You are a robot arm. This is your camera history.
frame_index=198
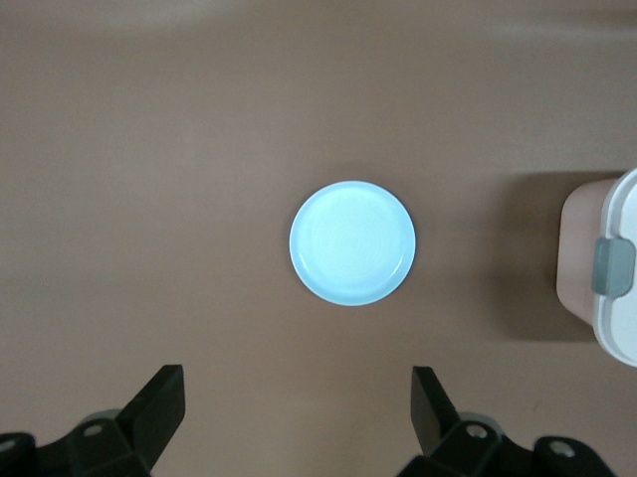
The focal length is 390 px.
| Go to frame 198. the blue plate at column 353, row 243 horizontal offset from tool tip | Right 6 centimeters |
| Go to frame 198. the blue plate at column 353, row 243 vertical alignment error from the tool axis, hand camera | Up 2 centimeters |
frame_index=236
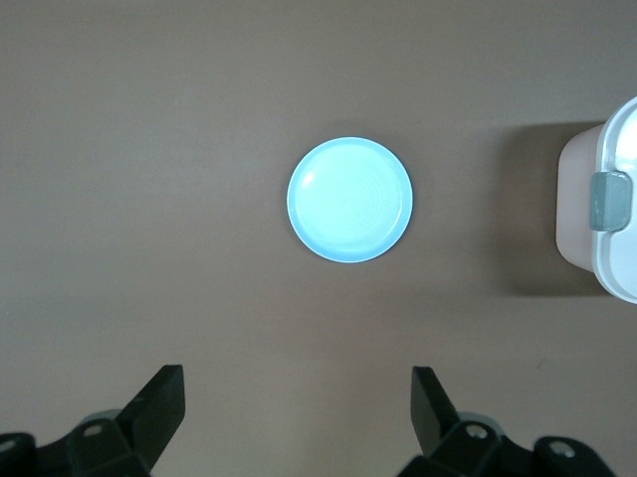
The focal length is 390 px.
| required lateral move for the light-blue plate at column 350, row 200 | Right |
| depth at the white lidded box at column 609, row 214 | 42 centimeters |
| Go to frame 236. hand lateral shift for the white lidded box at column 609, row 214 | Right 32 centimeters |
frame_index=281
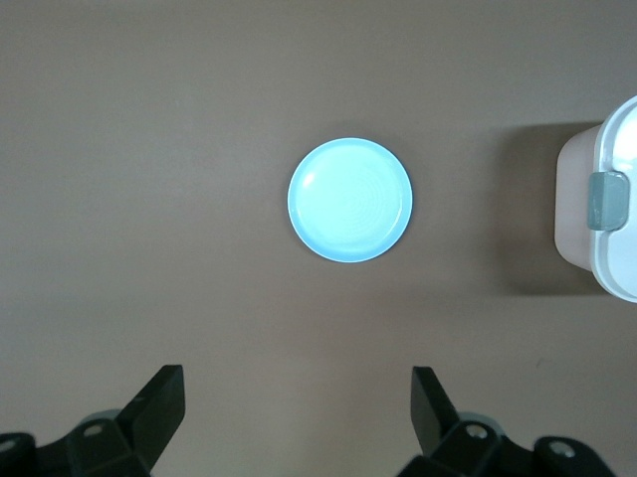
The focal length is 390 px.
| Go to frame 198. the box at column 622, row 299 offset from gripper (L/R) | Right 35 centimeters |
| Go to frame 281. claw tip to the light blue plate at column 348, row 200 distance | 45 centimeters |
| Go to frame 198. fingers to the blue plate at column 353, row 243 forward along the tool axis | 42 centimeters |
